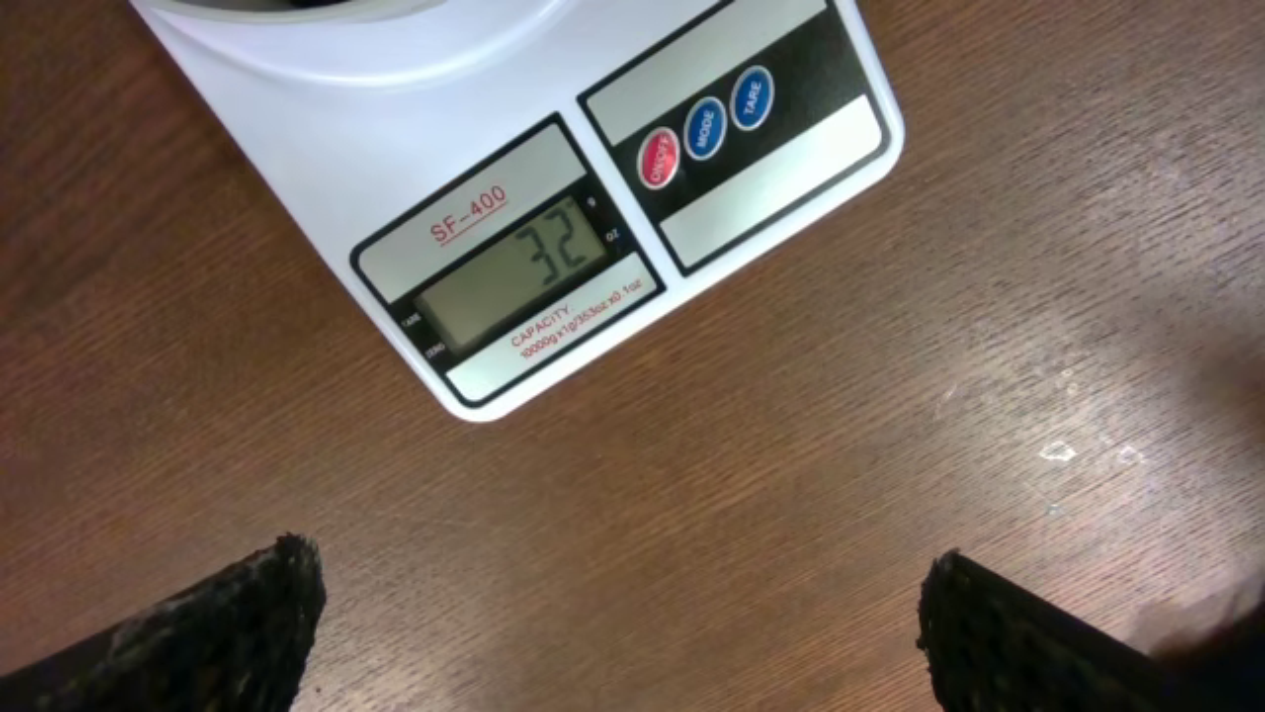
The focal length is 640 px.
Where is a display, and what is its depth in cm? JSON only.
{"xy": [550, 250], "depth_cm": 17.6}
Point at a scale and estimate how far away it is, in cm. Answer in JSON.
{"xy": [534, 159], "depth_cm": 16.8}
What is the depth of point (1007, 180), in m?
0.196
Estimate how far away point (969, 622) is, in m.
0.087
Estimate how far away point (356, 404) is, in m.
0.204
